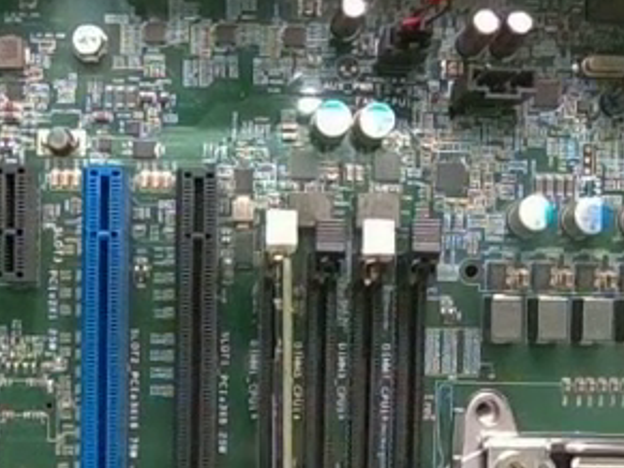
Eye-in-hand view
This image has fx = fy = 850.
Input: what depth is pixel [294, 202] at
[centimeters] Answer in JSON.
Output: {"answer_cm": 19.3}
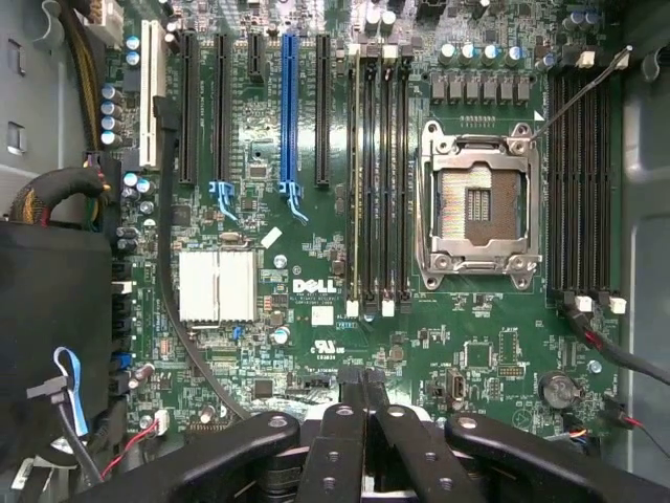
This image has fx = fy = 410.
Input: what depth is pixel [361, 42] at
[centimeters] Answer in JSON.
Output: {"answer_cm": 25.4}
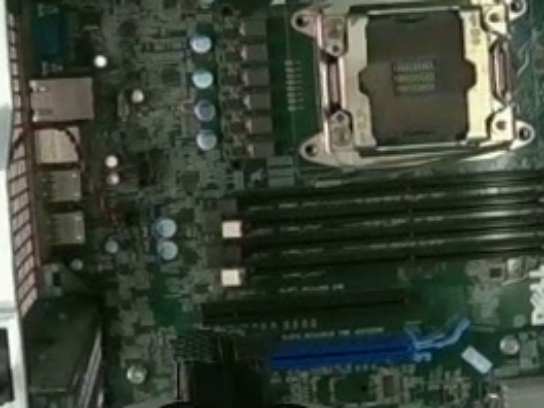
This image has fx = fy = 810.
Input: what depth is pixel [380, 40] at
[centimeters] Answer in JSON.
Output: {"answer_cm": 35.4}
